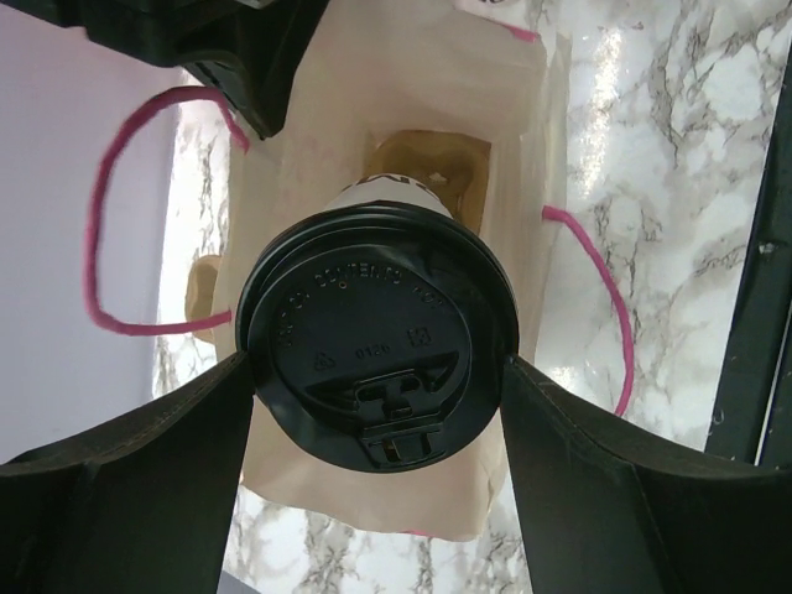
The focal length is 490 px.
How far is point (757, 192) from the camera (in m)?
0.375
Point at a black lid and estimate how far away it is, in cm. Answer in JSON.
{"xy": [378, 314], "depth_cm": 13.8}
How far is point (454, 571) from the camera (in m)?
0.505
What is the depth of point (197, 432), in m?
0.102
